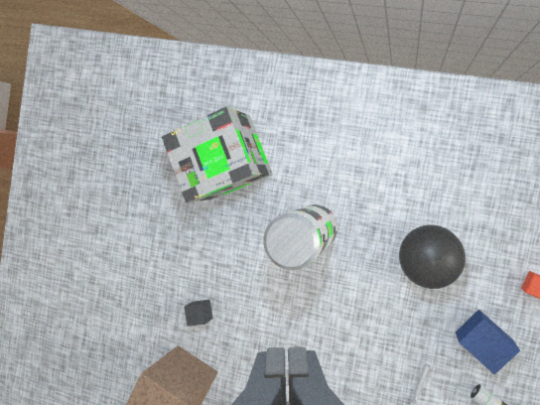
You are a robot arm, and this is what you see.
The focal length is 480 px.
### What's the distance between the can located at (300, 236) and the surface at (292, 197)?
14.2 centimetres

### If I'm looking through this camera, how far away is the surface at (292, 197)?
57.2 centimetres

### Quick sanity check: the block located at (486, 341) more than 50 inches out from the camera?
No

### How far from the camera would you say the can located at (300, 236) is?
43.5 centimetres

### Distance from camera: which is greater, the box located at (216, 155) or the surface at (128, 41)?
The surface at (128, 41)

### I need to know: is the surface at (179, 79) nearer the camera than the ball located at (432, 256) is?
No

